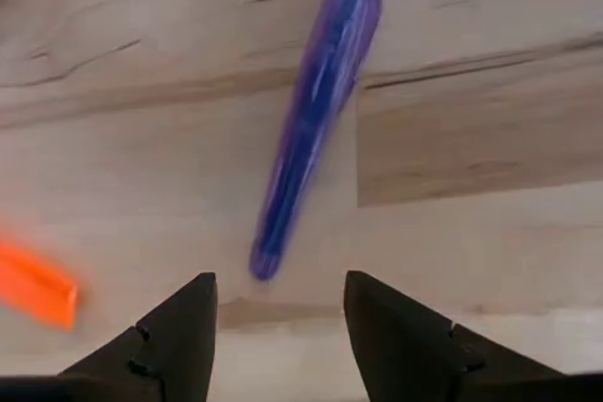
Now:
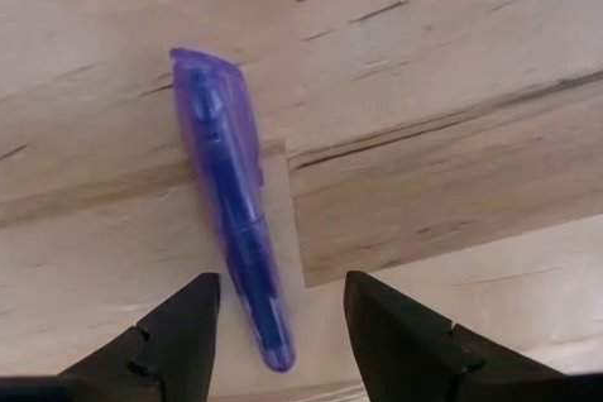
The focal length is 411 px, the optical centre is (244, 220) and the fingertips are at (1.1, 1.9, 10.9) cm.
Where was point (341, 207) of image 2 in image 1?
[400, 132]
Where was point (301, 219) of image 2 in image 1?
[362, 138]
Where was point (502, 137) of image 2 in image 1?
[563, 82]
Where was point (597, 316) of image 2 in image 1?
out of view
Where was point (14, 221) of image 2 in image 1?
[119, 107]
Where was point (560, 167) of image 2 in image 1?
out of view
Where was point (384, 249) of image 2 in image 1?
[434, 179]
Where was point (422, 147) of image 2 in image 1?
[485, 83]
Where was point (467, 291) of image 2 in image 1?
[504, 235]
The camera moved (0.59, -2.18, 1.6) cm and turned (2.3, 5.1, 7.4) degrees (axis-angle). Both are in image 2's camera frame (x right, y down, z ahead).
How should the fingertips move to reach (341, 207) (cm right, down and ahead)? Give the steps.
Same point in image 1: (400, 132)
Lens distortion: small
Corrected for the turn = (400, 132) rotated by (-2.3, -5.1, -7.4) degrees = (347, 135)
Parallax in y = 135 - 207 = -72 px
Pixels from centre = 135 - 220 = -85 px
Depth = (focal length * move down - pixels from centre * move ahead) / parallax = (411 * (-2.18) - (-85) * 1.6) / (-72) = (-895.98 - (-136)) / (-72) = -759.98 / (-72) = 10.6 cm
Right of the camera = (x - centre x) * depth / focal length = (341 - 244) * 10.6 / 411 = 2.5 cm
Down from the camera = (y - centre y) * depth / focal length = (207 - 220) * 10.6 / 411 = -0.3 cm
From the fingertips = (right, down, depth) - fingertips = (2.5, -0.3, 10.6) - (1.1, 1.9, 10.9) = (1.4, -2.2, -0.3) cm
If I closed now, would that point be between the fingertips? no
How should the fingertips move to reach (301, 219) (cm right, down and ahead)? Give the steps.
Same point in image 1: (362, 138)
Lens distortion: small
Corrected for the turn = (362, 138) rotated by (-2.3, -5.1, -7.4) degrees = (313, 145)
Parallax in y = 145 - 219 = -74 px
Pixels from centre = 145 - 220 = -75 px
Depth = (focal length * move down - pixels from centre * move ahead) / parallax = (411 * (-2.18) - (-75) * 1.6) / (-74) = (-895.98 - (-120)) / (-74) = -775.98 / (-74) = 10.5 cm
Right of the camera = (x - centre x) * depth / focal length = (301 - 244) * 10.5 / 411 = 1.5 cm
Down from the camera = (y - centre y) * depth / focal length = (219 - 220) * 10.5 / 411 = 0.0 cm
From the fingertips = (right, down, depth) - fingertips = (1.5, 0.0, 10.5) - (1.1, 1.9, 10.9) = (0.4, -1.9, -0.4) cm
If I closed now, would that point be between the fingertips? no
